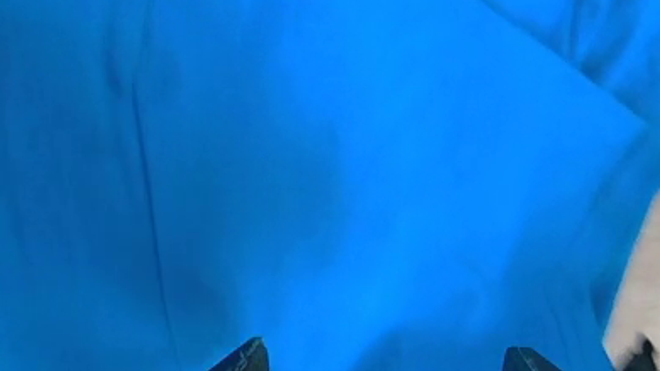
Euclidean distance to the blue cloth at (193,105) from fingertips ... 6.7 centimeters
